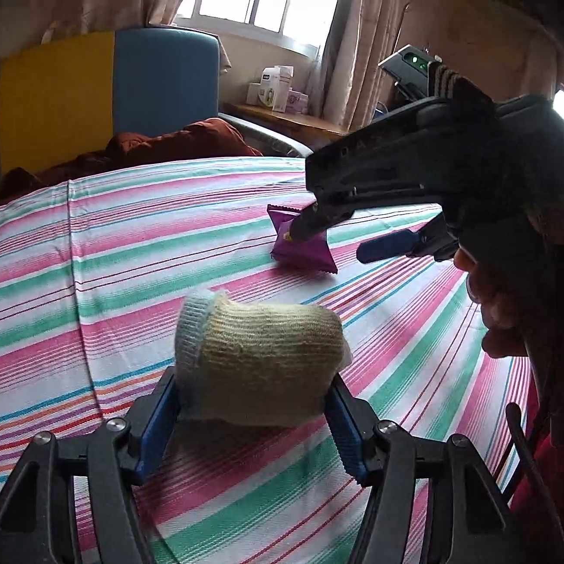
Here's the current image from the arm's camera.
1. How far off is the cream knit sock at pixel column 260, row 363 from the purple wrapper at pixel column 313, row 253?
1) 0.137 m
2) 0.074 m
3) 0.040 m
4) 0.253 m
1) 0.137 m
2. Measure the width of the cream knit sock from the image.
1) 0.040 m
2) 0.025 m
3) 0.062 m
3) 0.062 m
